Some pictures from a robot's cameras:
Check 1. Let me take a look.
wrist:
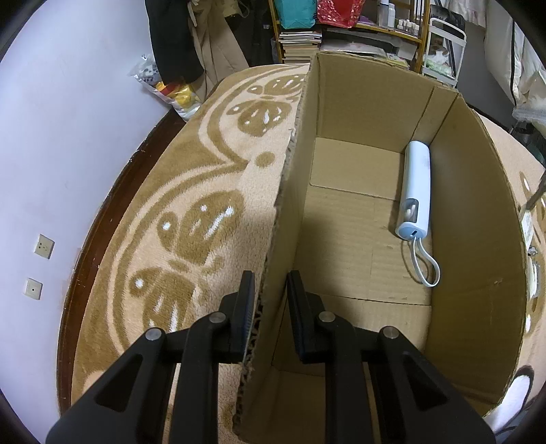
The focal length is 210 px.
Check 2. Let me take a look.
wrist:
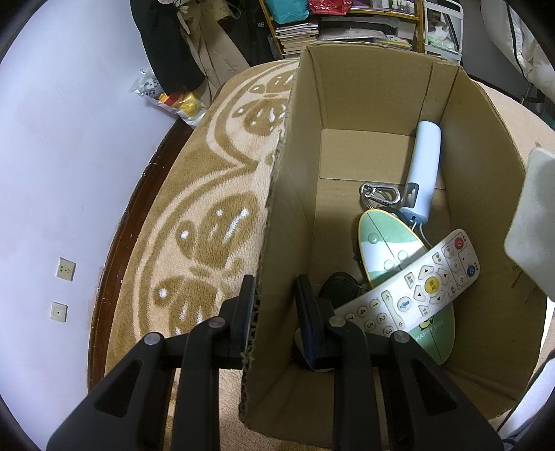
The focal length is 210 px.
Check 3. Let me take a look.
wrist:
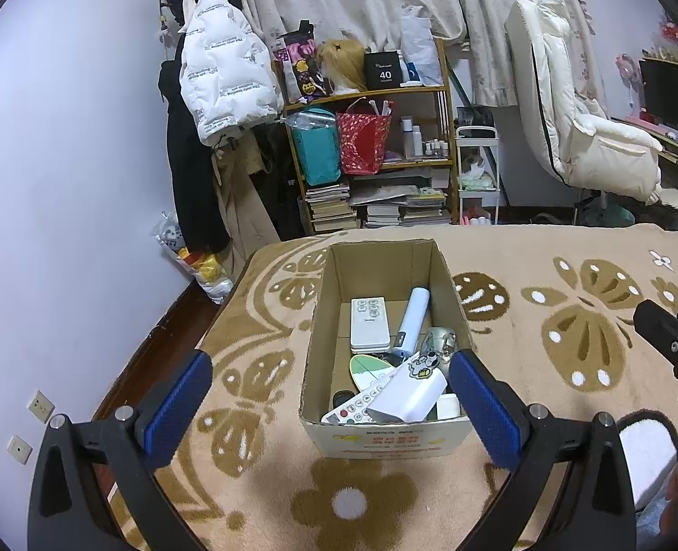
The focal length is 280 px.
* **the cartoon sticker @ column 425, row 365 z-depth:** 0.249 m
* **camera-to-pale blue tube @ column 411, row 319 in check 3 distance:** 0.361 m
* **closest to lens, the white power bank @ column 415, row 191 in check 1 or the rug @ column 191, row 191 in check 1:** the white power bank
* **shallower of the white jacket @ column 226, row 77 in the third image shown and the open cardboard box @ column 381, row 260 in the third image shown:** the open cardboard box
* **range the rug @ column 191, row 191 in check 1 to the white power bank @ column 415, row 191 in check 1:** 0.249 m
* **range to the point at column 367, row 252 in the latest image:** 0.383 m
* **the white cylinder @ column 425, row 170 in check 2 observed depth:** 0.151 m
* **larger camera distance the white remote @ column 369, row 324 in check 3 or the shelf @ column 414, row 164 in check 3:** the shelf
